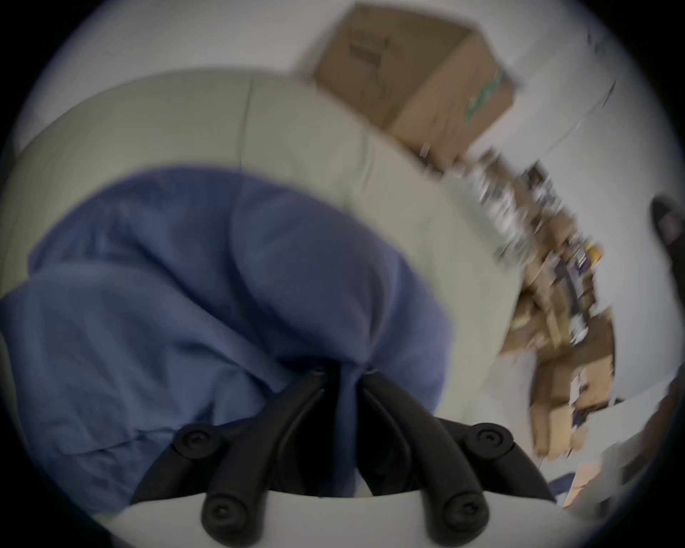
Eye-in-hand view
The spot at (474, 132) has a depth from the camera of 62.1 centimetres.
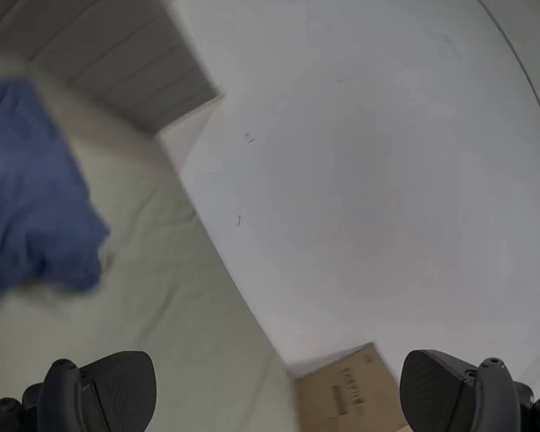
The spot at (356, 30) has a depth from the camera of 109.3 centimetres.
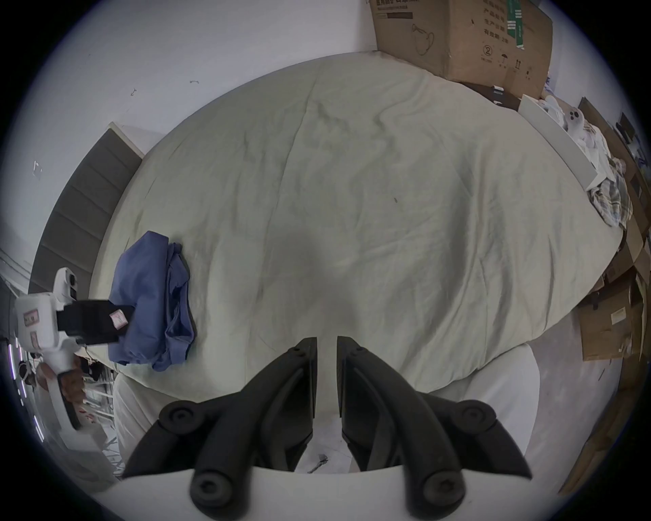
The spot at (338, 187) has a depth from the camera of 20.7 centimetres.
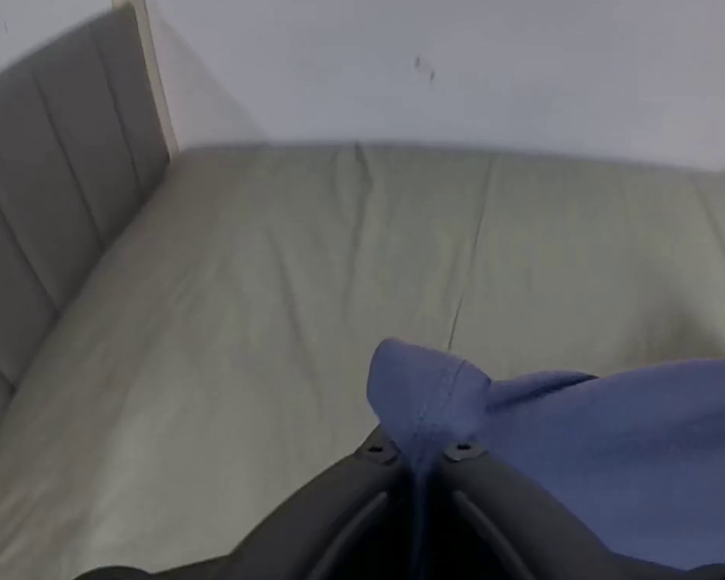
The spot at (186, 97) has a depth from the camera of 87.4 centimetres.
